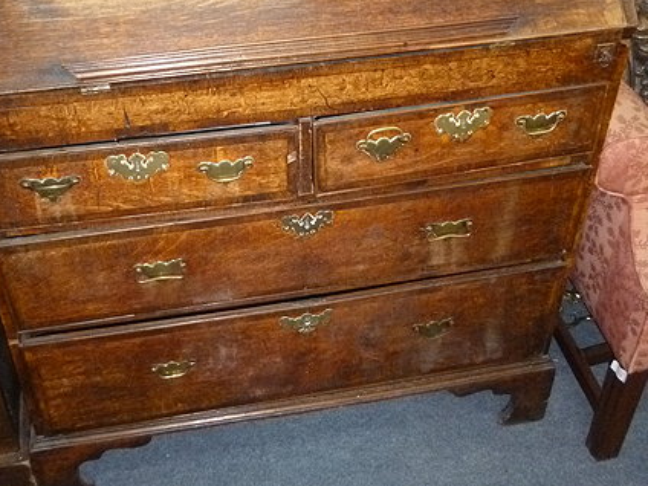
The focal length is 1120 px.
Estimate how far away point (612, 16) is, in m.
1.672
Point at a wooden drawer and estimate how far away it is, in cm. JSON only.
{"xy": [289, 252], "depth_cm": 179.1}
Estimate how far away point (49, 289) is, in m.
1.734
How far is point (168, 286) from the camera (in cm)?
178.1
